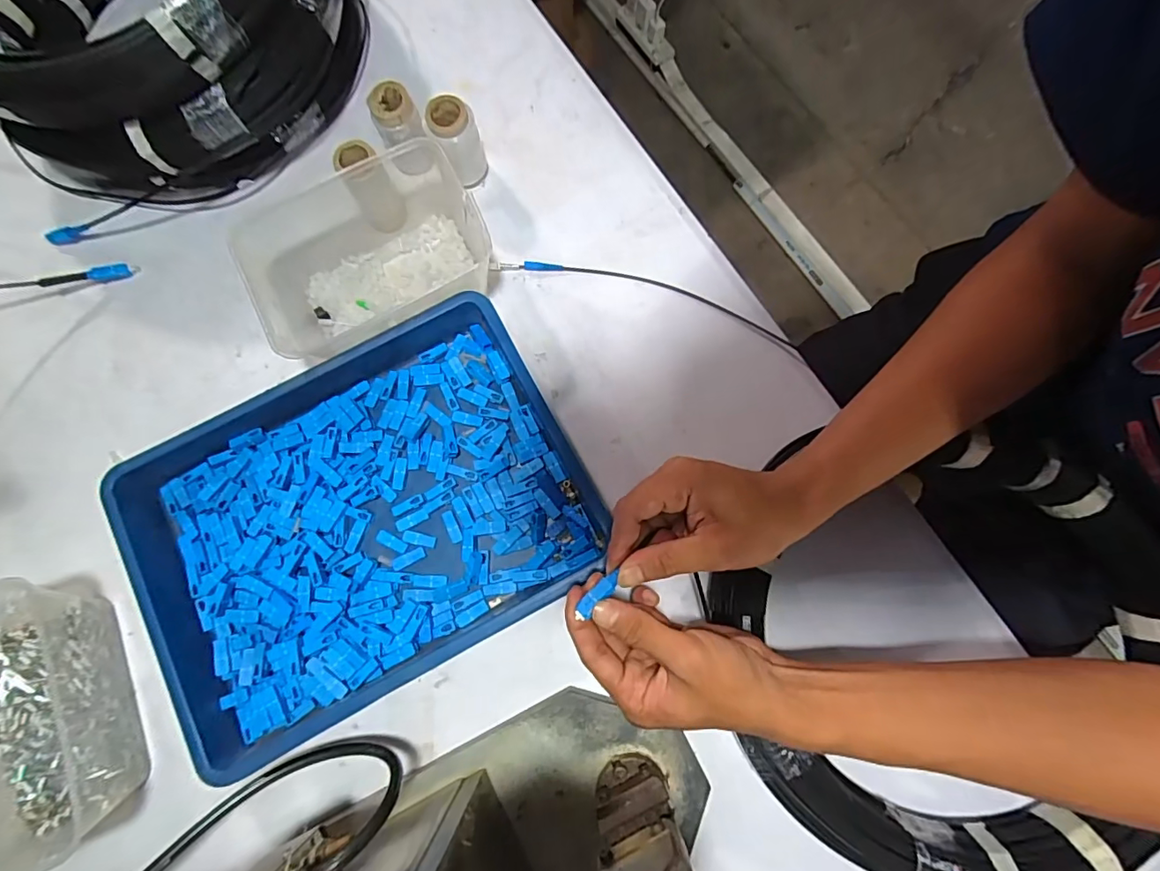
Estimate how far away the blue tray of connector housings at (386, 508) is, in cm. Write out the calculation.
Edges: (151, 645), (565, 434)
Real size ≈ 34.8 cm
Size in pixels = √((565 − 151)² + (645 − 434)²) = 465 px
Focal length ≈ 510 px
Distance = focal length × real size / size in pixels = 510 × 34.8 / 465 = 38.2 cm
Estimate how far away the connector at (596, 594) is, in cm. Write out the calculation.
Edges: (619, 570), (575, 617)
Real size ≈ 3.8 cm
Size in pixels = √((619 − 575)² + (617 − 570)²) = 64 px
Distance = focal length × real size / size in pixels = 510 × 3.8 / 64 = 30.3 cm
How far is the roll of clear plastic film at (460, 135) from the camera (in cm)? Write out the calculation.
Edges: (432, 97), (484, 180)
Real size ≈ 8.1 cm
Size in pixels = √((484 − 432)² + (180 − 97)²) = 98 px
Distance = focal length × real size / size in pixels = 510 × 8.1 / 98 = 42.2 cm
